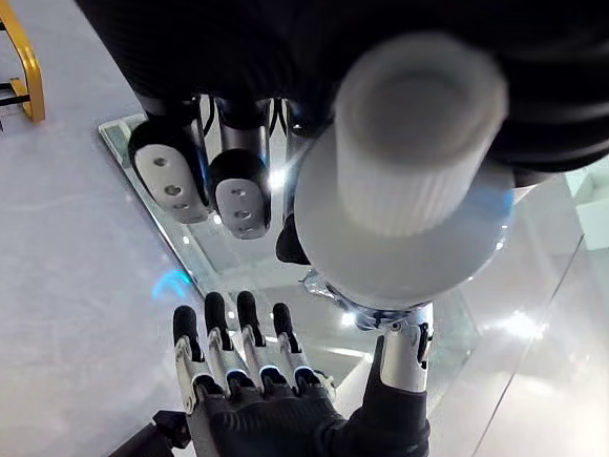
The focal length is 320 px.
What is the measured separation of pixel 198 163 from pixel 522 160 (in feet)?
0.284

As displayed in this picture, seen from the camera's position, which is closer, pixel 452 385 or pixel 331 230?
pixel 331 230

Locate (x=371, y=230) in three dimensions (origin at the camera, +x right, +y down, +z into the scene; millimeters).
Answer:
(18, 1, 86)

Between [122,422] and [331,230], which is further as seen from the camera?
[122,422]

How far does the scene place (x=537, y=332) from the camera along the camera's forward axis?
94.5cm

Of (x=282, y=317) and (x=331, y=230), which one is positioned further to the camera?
(x=282, y=317)

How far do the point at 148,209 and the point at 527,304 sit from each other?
106.8cm

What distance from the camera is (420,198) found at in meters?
0.069

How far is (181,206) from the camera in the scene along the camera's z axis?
11.4cm

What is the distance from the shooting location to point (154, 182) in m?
0.103

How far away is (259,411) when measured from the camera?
16.7cm

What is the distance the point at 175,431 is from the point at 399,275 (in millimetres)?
369

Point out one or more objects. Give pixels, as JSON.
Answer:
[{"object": "mirror", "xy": [449, 343]}]

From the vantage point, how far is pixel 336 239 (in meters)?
0.090

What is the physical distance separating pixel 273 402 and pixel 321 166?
14.3cm

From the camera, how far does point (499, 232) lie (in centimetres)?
8.2

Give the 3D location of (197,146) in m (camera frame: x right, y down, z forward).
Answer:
(-0.031, -0.024, 0.097)

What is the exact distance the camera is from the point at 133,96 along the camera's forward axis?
44.9 cm
